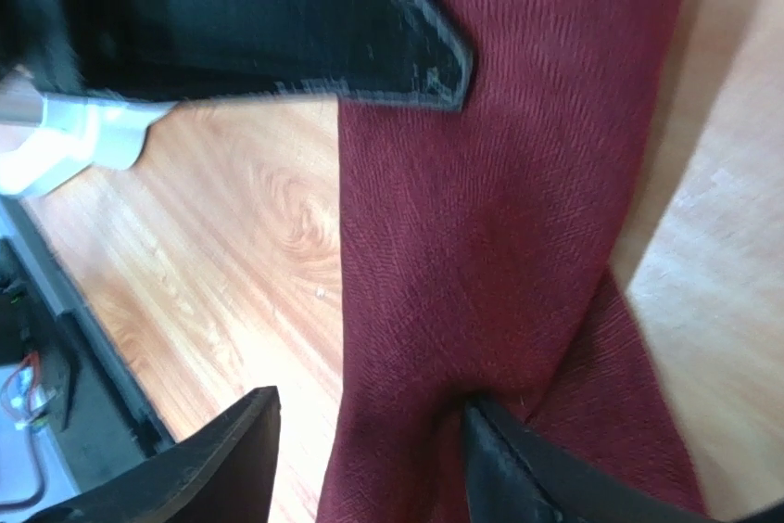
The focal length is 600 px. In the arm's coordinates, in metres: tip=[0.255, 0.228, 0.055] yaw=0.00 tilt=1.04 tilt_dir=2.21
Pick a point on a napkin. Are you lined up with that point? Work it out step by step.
Napkin: at (452, 250)
Spot straight below the gripper: (366, 400)
Offset right in the picture ≈ 0.019 m
Offset up in the picture ≈ 0.037 m
Picture right, in the arm's axes = (cos(yaw), sin(yaw)) = (cos(0.00), sin(0.00)) = (1.000, 0.000)
Picture up, in the arm's axes = (-sin(yaw), cos(yaw)) = (0.000, 1.000)
Move = offset right × picture right + offset up × picture up = 0.019 × (1.000, 0.000) + 0.037 × (0.000, 1.000) = (0.019, 0.037) m
New position = tip + move = (0.255, 0.228) + (0.019, 0.037) = (0.274, 0.265) m
Distance to move = √(0.019² + 0.037²) = 0.042 m
Lined up (within 0.02 m)? 0.042 ≥ 0.02, so no
